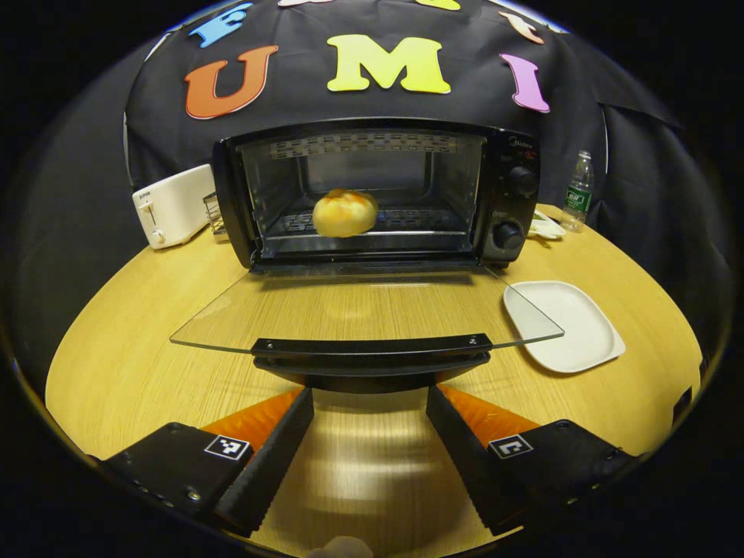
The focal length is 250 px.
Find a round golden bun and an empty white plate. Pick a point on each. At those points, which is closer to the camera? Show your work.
Round golden bun: pixel (345, 212), depth ≈ 22.1 cm
Empty white plate: pixel (566, 325), depth ≈ 19.0 cm
Depths: 19.0 < 22.1
Answer: empty white plate
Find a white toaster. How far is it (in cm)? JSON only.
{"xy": [171, 205], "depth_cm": 30.8}
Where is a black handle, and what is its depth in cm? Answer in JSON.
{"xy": [370, 353], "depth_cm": 10.9}
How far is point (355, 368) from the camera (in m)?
0.11
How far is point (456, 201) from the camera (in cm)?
27.4
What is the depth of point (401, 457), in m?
0.12
